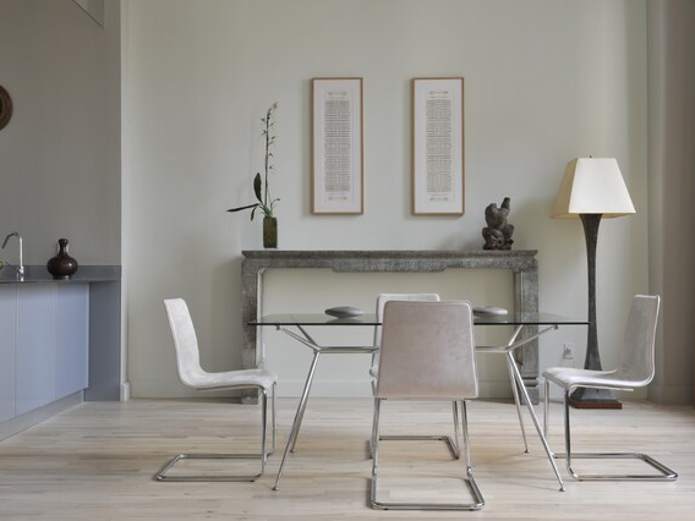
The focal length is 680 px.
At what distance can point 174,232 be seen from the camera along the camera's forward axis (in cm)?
496

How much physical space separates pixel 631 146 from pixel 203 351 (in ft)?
11.2

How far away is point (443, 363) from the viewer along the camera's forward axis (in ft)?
8.93

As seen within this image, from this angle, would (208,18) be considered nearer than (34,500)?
No

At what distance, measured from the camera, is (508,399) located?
4805mm

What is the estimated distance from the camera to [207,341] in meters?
4.91

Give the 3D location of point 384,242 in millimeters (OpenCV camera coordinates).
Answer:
(270, -128, 4925)

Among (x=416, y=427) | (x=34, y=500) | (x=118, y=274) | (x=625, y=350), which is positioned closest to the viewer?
(x=34, y=500)

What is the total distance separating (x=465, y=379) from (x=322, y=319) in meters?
0.82

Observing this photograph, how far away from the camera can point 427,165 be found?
4.92 m

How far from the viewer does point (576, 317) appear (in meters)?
4.90

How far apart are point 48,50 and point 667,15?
14.2 feet

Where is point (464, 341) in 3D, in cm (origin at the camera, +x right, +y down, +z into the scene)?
(46, 32, 271)

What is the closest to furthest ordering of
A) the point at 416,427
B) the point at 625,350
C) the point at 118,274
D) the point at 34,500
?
the point at 34,500 < the point at 625,350 < the point at 416,427 < the point at 118,274

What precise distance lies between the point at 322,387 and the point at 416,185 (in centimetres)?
160

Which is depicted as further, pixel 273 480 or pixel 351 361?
pixel 351 361

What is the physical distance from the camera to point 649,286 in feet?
15.9

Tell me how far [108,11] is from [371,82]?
6.33 feet

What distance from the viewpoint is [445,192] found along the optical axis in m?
4.91

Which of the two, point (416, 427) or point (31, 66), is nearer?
point (416, 427)

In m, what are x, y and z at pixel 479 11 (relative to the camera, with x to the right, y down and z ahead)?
(0.95, -1.81, 4.94)

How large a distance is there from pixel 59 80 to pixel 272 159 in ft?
5.27

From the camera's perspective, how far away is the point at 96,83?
4815mm
